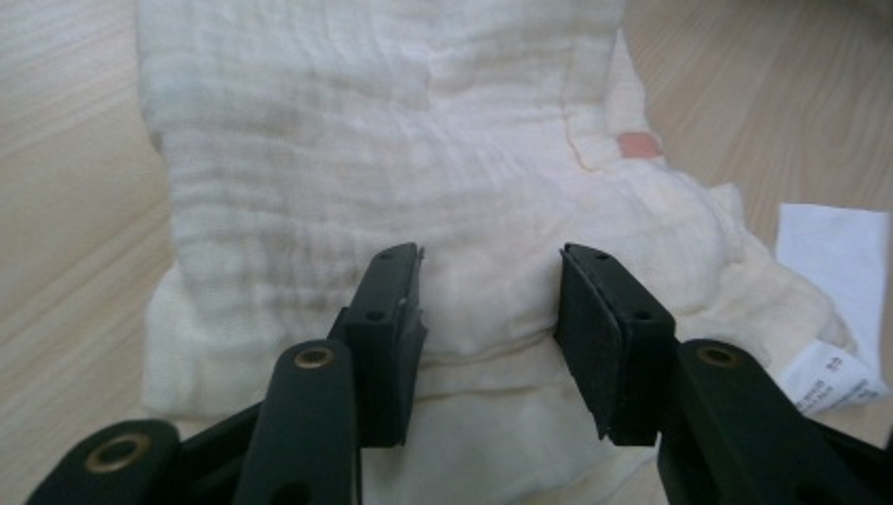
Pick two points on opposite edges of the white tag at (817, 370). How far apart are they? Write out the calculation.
Actual size ≈ 1.7 cm
Endpoints: (800, 353), (849, 402)
Apparent size = √((849 − 800)² + (402 − 353)²) = 69 px
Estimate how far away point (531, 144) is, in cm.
14.0
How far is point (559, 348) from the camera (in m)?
0.097
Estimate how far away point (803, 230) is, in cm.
15.8
